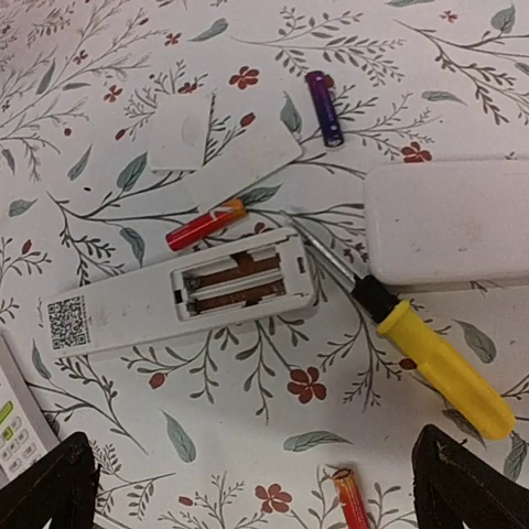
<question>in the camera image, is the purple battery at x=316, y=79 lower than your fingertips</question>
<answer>No</answer>
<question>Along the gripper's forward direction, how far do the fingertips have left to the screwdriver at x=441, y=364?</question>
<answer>Roughly 4.5 cm</answer>
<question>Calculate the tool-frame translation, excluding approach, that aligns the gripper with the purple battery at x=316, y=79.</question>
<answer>Right by 3.5 cm / up by 9.8 cm</answer>
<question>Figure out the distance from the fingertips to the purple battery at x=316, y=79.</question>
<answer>Roughly 17.6 cm</answer>
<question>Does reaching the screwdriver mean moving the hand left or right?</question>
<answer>Right</answer>
